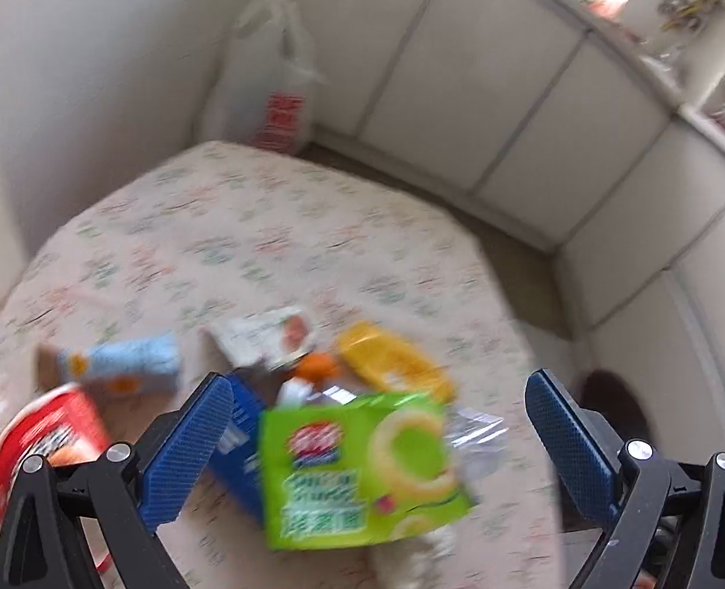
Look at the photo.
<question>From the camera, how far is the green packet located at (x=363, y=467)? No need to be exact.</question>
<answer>The green packet located at (x=363, y=467) sits about 8 in away.</answer>
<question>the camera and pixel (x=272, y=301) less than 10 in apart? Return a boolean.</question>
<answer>false</answer>
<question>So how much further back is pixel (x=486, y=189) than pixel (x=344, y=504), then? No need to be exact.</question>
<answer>By about 34 in.</answer>
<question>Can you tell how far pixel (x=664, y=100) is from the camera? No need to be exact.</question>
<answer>26 in.</answer>
